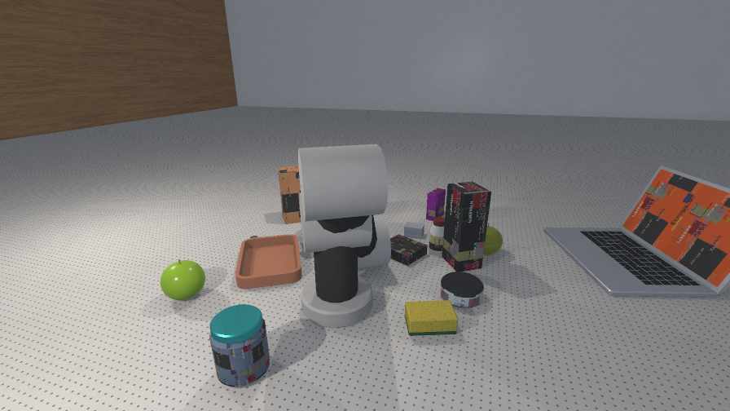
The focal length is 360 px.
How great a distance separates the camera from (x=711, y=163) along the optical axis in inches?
68.00

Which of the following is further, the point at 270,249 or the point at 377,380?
the point at 270,249

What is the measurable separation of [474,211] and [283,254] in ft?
1.560

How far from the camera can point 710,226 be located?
0.771 metres

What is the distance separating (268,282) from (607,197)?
1.215 meters

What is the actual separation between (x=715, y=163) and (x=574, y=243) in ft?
4.734

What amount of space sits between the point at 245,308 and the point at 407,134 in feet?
7.035

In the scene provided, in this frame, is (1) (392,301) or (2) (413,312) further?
(1) (392,301)

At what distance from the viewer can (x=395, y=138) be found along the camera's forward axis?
2.411m

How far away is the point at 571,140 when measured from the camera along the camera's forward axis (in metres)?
2.291

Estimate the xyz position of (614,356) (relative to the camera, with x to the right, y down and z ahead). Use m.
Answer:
(0.405, 0.245, 0.576)

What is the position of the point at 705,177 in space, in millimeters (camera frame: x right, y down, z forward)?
(1450, -120, 1511)

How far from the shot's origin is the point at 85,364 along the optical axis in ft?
1.861

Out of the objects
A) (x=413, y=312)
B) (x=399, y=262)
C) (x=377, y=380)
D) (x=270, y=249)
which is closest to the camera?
(x=377, y=380)

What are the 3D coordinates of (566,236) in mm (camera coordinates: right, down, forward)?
(545, 85, 959)

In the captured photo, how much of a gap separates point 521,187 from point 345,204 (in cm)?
111.1

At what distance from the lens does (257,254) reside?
89.5 centimetres

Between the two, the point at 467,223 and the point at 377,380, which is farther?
the point at 467,223

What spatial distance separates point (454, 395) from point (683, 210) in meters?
0.755

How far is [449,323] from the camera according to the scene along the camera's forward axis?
61.7 centimetres

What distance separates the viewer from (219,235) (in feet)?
3.313

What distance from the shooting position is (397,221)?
109.4cm

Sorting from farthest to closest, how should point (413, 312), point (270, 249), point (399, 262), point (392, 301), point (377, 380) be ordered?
point (270, 249)
point (399, 262)
point (392, 301)
point (413, 312)
point (377, 380)
